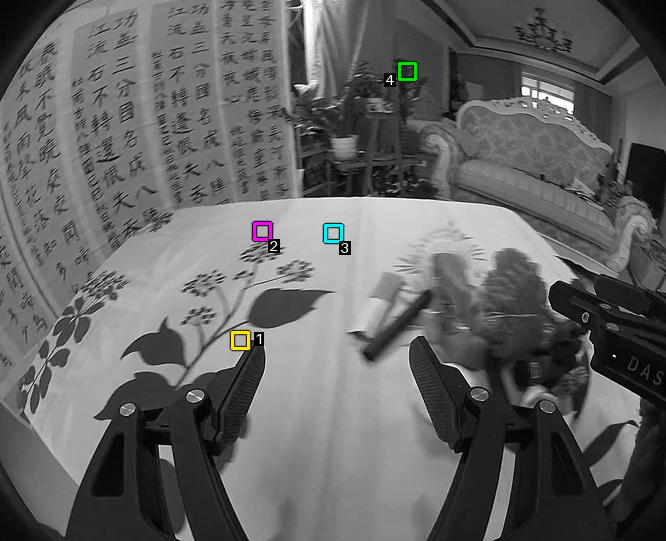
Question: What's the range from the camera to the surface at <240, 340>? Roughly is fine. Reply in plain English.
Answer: I'd say 21 centimetres.

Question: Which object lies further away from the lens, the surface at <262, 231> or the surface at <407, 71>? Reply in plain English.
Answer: The surface at <407, 71>.

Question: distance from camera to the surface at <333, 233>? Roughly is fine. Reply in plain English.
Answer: Somewhere near 36 centimetres.

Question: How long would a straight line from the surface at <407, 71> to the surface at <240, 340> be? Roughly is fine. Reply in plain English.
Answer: Somewhere around 157 centimetres.

